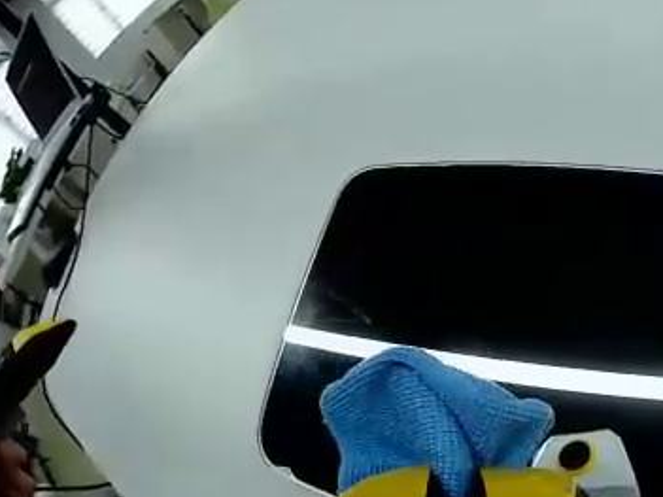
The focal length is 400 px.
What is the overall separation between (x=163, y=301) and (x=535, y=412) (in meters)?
0.26

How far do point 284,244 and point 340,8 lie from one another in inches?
12.21

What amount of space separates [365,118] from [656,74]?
18.3 centimetres

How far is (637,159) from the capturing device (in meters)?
0.14

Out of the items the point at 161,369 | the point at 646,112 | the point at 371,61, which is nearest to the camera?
the point at 646,112

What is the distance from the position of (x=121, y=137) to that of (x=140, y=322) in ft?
2.50

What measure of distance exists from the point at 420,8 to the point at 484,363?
0.31 m

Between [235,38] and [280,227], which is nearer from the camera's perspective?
[280,227]

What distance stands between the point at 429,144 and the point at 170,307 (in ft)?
0.66

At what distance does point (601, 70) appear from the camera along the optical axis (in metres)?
0.17

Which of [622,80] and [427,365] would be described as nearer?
[427,365]

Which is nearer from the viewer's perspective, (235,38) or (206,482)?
(206,482)

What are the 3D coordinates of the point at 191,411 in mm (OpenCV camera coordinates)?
(-87, 90, 210)

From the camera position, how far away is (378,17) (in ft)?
1.08

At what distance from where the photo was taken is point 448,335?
0.15 meters

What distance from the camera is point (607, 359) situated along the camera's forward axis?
10.8 centimetres

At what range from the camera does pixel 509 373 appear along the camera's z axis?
0.13 metres

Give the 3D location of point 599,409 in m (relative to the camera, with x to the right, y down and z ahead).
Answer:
(0.087, 0.053, 0.102)

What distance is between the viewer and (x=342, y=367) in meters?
0.17

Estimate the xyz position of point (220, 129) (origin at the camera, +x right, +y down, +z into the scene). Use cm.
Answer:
(-11.1, -11.3, 36.1)

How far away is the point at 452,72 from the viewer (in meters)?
0.23

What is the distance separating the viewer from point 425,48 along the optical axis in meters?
0.26

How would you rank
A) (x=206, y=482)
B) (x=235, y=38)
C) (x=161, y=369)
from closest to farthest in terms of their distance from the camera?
(x=206, y=482) < (x=161, y=369) < (x=235, y=38)
